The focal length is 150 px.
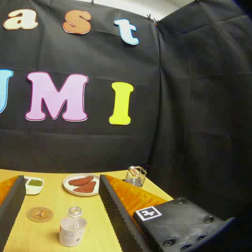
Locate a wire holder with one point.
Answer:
[136,176]

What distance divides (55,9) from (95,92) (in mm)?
722

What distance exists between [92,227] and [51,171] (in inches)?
20.38

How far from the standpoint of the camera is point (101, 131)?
2.848ft

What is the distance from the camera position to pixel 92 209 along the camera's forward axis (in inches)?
18.88

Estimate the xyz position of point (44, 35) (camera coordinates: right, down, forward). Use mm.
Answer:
(-415, -614, 639)

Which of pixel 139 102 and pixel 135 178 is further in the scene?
pixel 139 102

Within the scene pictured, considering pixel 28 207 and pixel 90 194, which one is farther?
pixel 90 194

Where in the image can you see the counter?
(38, 249)

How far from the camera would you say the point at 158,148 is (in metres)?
1.085

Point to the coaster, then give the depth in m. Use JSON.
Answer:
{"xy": [40, 214], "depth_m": 0.365}

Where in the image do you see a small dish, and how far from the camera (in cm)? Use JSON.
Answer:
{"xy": [33, 184], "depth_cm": 54.8}

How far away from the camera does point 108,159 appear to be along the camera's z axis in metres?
0.911

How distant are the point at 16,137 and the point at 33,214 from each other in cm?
49.8

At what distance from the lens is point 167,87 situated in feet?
3.474

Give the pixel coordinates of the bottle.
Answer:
(72, 231)

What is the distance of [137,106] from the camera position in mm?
967

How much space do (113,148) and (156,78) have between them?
0.623 m

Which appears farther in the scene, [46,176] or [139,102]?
[139,102]

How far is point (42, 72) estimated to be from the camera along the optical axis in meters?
0.667

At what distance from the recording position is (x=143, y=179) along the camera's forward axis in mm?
669

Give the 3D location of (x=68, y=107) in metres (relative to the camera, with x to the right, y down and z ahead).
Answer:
(-0.303, -0.112, 0.758)
